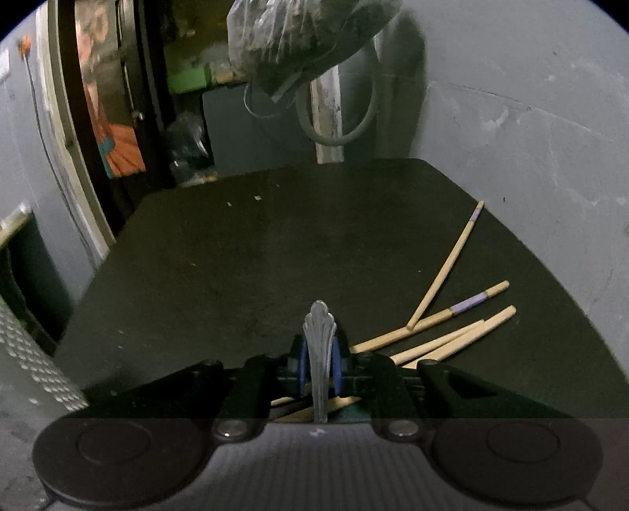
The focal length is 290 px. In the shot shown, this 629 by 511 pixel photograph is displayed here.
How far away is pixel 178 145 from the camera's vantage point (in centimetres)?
139.3

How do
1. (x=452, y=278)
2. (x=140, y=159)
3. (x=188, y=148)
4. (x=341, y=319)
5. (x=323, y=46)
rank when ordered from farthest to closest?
(x=188, y=148) → (x=140, y=159) → (x=323, y=46) → (x=452, y=278) → (x=341, y=319)

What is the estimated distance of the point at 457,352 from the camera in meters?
0.170

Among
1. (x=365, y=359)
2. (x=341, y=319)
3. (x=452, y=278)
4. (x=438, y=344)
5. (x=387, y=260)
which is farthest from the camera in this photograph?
(x=387, y=260)

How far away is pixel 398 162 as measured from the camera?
43.2cm

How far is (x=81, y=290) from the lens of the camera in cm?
79.1

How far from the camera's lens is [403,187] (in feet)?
1.178

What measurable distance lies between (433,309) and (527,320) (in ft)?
0.261

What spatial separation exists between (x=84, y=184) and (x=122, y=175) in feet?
2.655

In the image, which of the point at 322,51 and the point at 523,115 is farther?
the point at 322,51

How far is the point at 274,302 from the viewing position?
0.218 m

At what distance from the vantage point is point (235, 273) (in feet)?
0.814

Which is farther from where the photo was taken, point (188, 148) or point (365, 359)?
point (188, 148)

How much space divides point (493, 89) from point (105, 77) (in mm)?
1634

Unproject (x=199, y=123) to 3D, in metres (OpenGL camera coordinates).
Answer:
(-0.696, 0.875, -1.431)

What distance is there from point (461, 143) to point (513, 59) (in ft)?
0.511

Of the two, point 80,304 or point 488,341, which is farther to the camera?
point 80,304

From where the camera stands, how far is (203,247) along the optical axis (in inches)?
11.27

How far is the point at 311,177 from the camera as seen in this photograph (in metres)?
0.399

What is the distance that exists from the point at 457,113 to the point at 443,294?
0.273m

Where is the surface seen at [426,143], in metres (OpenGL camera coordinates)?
(0.179, 0.218, -0.430)

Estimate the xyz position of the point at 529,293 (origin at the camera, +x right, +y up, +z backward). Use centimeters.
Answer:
(17.8, -1.6, -20.1)

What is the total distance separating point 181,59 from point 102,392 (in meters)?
1.968
